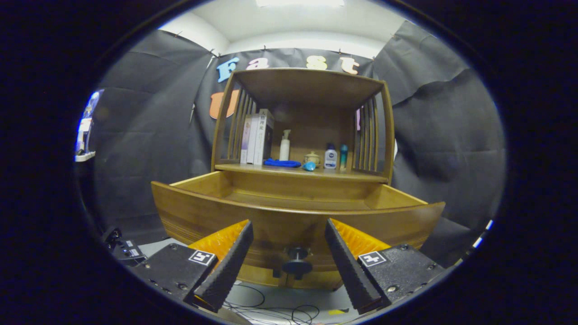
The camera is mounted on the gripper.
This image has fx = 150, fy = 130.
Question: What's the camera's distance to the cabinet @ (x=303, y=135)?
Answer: It's 72.5 cm away.

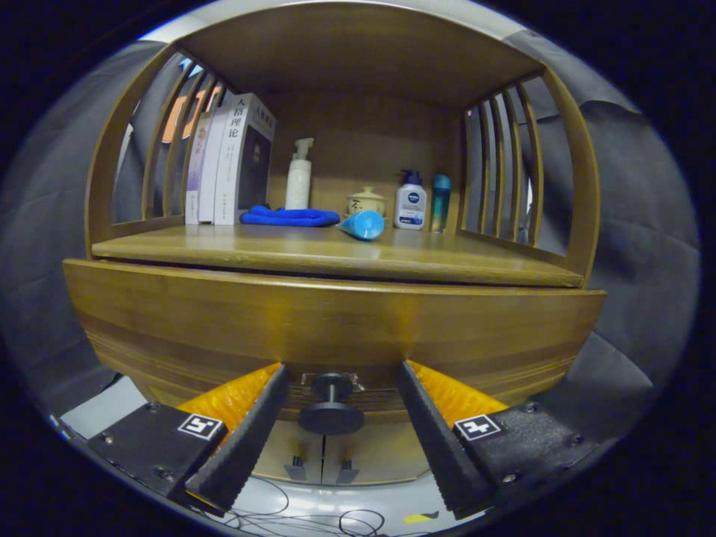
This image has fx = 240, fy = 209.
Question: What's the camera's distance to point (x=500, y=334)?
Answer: It's 14.7 cm away.

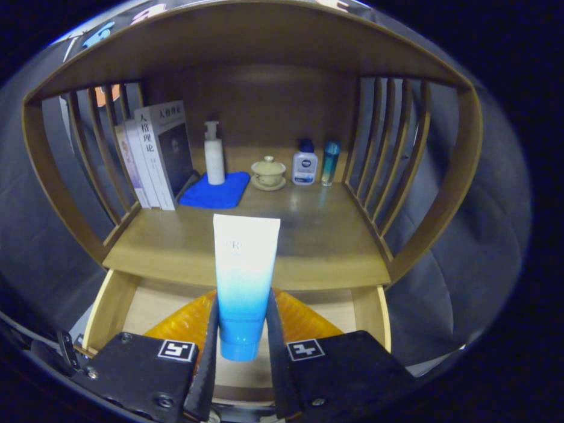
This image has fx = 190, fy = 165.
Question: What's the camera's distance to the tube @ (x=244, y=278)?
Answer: It's 11.3 cm away.

